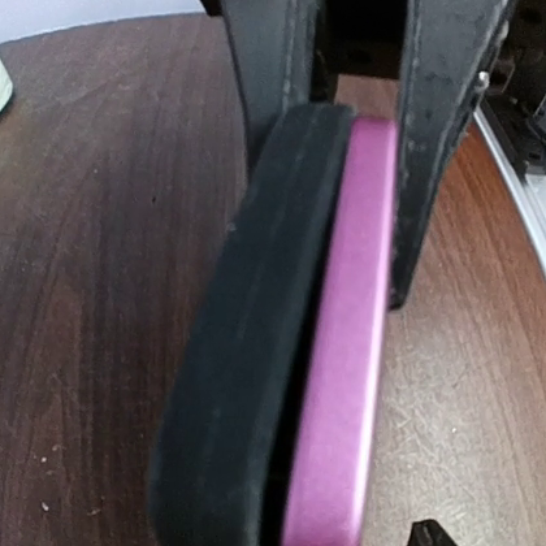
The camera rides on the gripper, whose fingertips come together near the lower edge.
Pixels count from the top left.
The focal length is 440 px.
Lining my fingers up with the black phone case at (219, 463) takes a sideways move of 1.0 cm left.
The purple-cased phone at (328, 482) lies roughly 6.5 cm from the fingertips.
